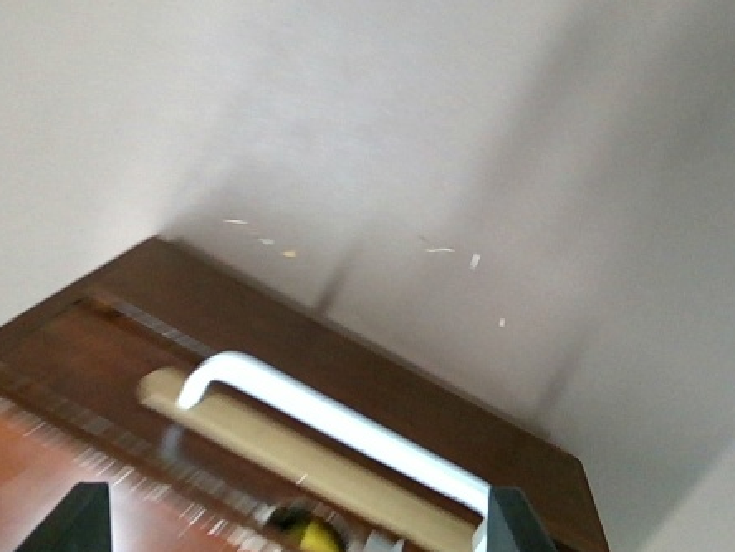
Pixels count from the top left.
Prompt: For the yellow block at (321, 539), what's the left/right correction for the gripper in millimeters?
Response: right 2 mm

Prompt: How much space is there between your fingertips and the white bar handle at (336, 421) in millimeters?
Response: approximately 130 mm

Prompt: Looking down the gripper's axis, how far ahead of the tips is the yellow block at (321, 539) in millimeters?
Response: approximately 103 mm

Prompt: wrist cam: the yellow block at (321, 539) above or below the jaws' center line, how far
(in millimeters)
Response: down 66 mm

